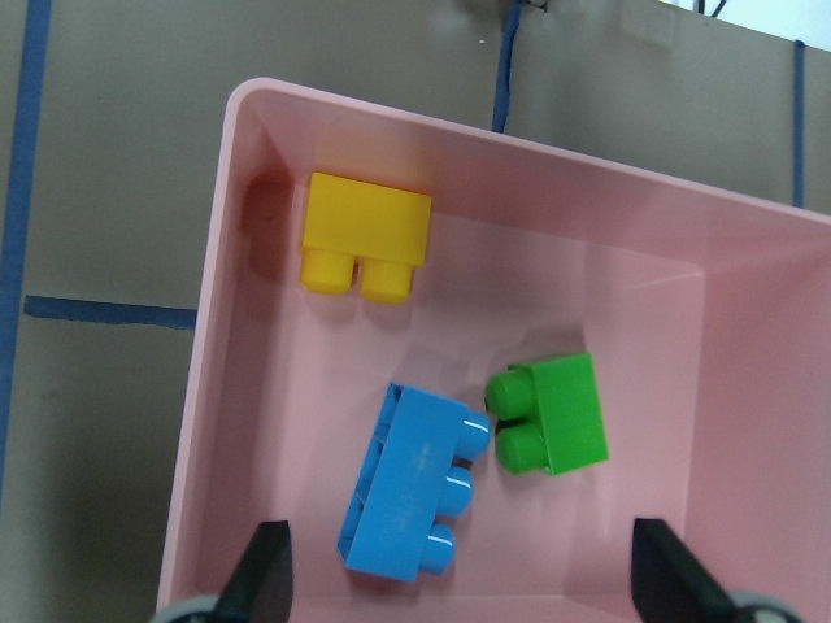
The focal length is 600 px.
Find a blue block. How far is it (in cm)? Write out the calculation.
Pixel: (410, 479)
Edge pixels: (386, 577), (442, 397)
Size in the image = √((442 - 386)² + (577 - 397)²) = 189 px
Real size ≈ 9.6 cm
Depth = focal length · real size / size in the image = 600 · 9.6 / 189 = 30.5 cm
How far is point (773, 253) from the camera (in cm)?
36.1
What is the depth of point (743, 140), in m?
0.425
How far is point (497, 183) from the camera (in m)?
0.297
